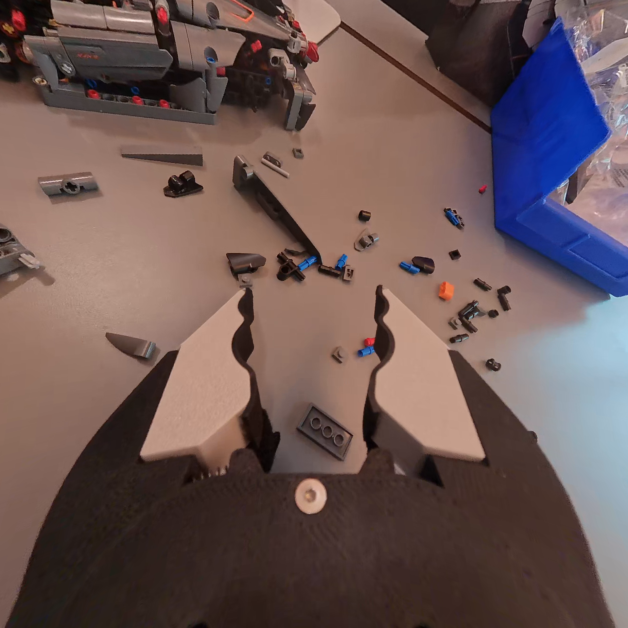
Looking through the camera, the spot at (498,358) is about 21.6 cm away.
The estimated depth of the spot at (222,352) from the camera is 8.8 cm.
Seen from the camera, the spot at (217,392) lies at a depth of 7.4 cm.
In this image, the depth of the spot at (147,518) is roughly 4.6 cm.
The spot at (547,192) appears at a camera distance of 23.0 cm.
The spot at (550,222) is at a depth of 24.7 cm.
